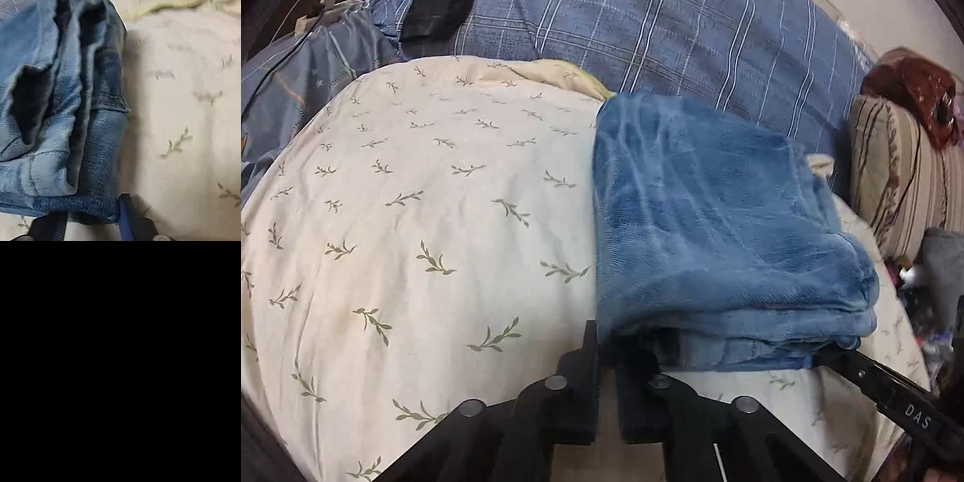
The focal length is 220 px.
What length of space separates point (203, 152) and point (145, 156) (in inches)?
1.41

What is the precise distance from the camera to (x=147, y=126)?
147 mm

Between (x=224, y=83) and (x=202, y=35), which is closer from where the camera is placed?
(x=224, y=83)

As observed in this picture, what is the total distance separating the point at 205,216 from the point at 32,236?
0.09 metres

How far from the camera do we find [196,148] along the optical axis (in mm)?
127

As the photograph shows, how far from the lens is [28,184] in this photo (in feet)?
0.28

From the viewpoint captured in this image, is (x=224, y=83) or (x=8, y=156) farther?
(x=224, y=83)

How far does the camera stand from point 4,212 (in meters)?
0.13

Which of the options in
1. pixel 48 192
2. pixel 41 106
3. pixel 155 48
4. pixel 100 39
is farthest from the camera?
pixel 155 48

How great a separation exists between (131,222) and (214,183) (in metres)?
0.05

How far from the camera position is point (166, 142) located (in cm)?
13.6

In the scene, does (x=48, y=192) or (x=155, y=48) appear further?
(x=155, y=48)

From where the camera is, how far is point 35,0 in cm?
37.3

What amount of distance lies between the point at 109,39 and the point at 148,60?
6.2 centimetres

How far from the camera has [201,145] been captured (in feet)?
0.42

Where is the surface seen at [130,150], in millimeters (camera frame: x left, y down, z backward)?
(-6, 19, -138)

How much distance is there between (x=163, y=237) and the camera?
0.250 feet

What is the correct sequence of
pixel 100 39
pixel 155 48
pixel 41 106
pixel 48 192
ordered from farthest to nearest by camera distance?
pixel 155 48 → pixel 100 39 → pixel 41 106 → pixel 48 192

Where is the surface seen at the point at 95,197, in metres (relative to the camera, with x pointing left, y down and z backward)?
(0.011, 0.036, -0.098)

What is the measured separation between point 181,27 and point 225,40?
0.196 feet

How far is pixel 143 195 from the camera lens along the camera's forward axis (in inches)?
4.66

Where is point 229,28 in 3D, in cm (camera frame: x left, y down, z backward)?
(-12.8, -10.7, -21.5)

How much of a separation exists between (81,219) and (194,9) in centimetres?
30.1
